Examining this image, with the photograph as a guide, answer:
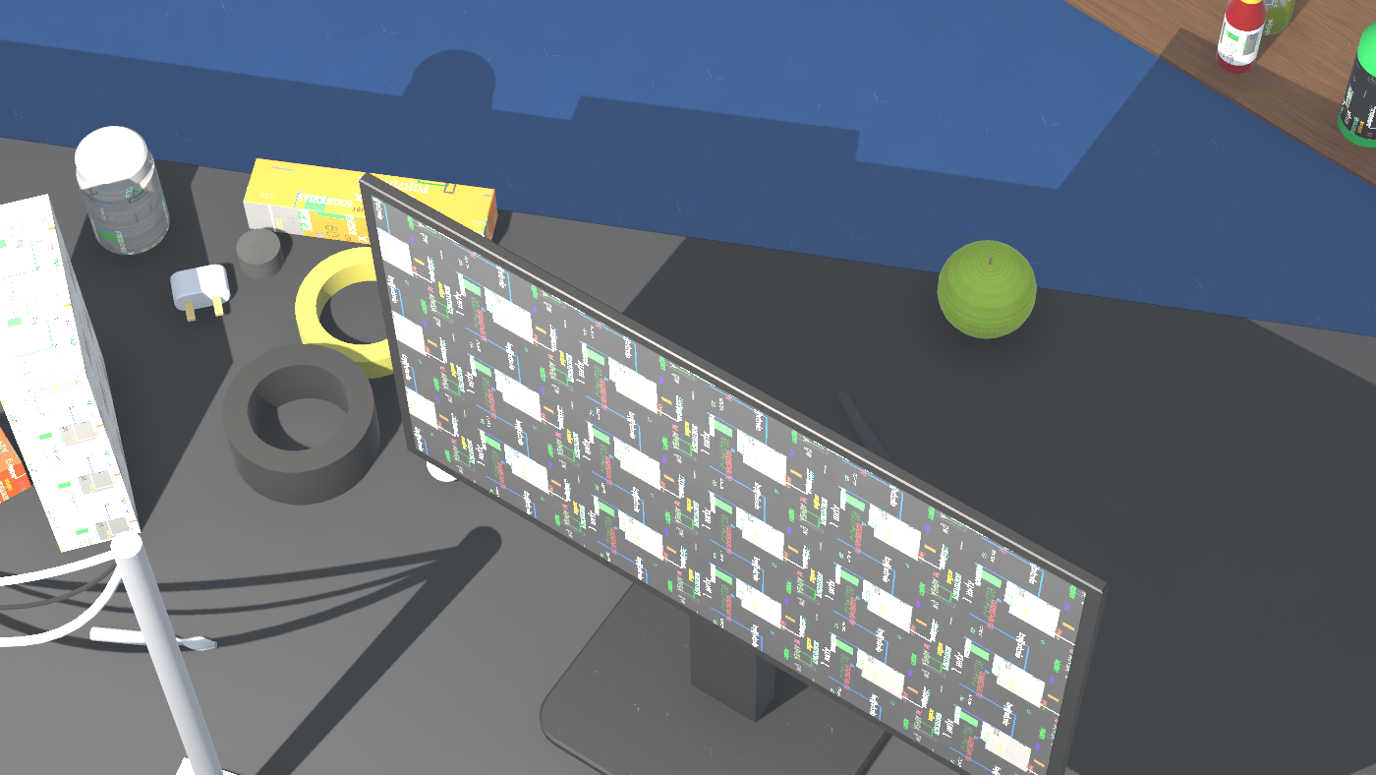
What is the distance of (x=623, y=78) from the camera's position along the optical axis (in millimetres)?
3323

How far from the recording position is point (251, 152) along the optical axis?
327.3cm

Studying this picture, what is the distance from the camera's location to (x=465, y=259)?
5.785 feet

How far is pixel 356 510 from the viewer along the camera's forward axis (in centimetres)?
217.4

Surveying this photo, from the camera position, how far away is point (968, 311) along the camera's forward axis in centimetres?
220.3

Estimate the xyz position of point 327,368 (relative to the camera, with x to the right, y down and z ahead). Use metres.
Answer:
(-0.272, -0.014, 2.185)

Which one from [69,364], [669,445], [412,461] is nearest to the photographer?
[669,445]

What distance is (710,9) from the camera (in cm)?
337.6

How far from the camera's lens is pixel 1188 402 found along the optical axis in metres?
2.217

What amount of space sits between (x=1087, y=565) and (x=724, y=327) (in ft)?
1.120

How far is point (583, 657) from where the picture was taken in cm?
209.6

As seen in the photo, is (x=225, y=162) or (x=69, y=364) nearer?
(x=69, y=364)

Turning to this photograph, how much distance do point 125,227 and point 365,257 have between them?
0.618 feet

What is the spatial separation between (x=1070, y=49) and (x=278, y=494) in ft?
4.809

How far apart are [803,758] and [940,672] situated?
271 mm

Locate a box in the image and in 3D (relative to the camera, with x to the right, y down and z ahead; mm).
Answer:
[58,383], at (-430, -3, 1979)

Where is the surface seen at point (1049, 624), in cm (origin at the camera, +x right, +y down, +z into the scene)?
(20.9, 13.7, 167.4)

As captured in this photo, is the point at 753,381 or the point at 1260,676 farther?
the point at 753,381
